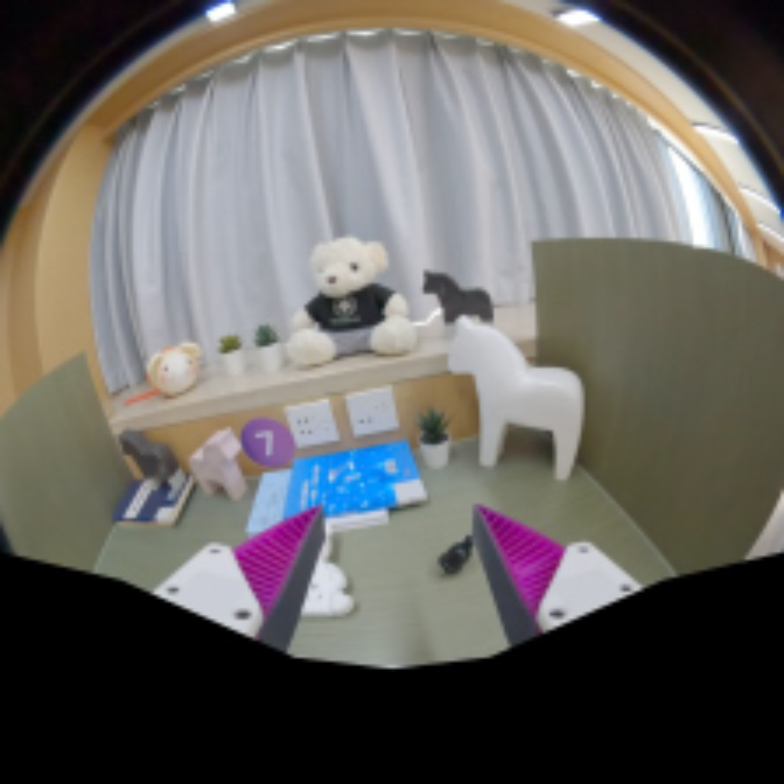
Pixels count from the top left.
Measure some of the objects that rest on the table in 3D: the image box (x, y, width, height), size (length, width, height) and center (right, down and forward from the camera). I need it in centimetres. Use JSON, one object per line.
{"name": "small black object", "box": [438, 536, 34, 38], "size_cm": [4.9, 2.1, 3.5], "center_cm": [8.5, 21.8, 34.5]}

